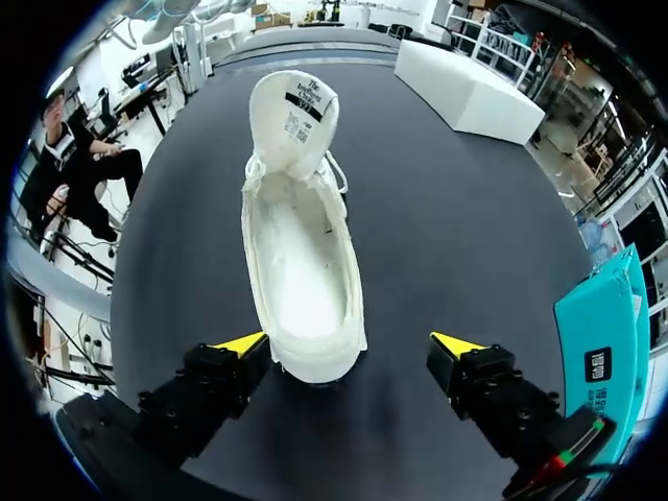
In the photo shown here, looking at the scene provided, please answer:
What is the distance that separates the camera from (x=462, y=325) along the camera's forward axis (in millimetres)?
220

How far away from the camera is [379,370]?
19.6cm

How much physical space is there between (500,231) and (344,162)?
0.263 meters

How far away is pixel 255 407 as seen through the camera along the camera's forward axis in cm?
16.7

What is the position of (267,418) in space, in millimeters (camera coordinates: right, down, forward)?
(-82, 161, 165)

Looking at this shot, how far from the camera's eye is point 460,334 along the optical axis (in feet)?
0.705

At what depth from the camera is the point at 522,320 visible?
225 mm

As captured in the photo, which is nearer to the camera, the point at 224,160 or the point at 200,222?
the point at 200,222

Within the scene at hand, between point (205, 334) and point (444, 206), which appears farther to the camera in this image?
point (444, 206)

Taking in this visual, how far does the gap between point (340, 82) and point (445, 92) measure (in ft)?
0.896

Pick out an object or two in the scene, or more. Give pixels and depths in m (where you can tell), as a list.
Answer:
- shoe (303, 260): 0.202 m
- white block (471, 90): 0.287 m
- shoebox (605, 344)

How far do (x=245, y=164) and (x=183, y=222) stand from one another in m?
0.130

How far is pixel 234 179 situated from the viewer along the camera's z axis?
27.8cm

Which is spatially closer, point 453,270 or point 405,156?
point 453,270

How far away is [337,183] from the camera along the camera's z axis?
285 mm

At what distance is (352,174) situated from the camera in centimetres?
29.5

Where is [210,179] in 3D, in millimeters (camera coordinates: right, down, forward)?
(-217, -122, 277)

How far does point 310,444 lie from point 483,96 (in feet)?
2.030
